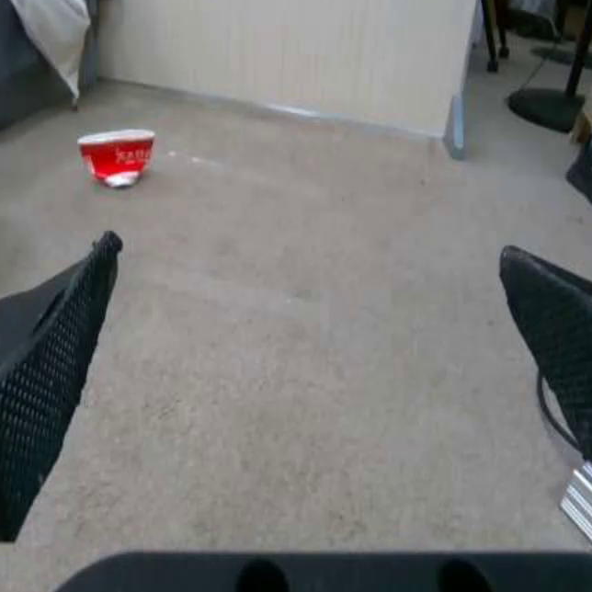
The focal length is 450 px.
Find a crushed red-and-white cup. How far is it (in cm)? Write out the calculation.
Location: (115, 155)
Opposite edges: (83, 158), (150, 158)
Apparent size = 150 - 83 = 67 px
Real size ≈ 13.7 cm
Distance = focal length · real size / apparent size = 450 · 13.7 / 67 = 92.0 cm
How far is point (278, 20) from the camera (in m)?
1.359
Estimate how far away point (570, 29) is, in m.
3.248
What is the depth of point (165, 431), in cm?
51.7
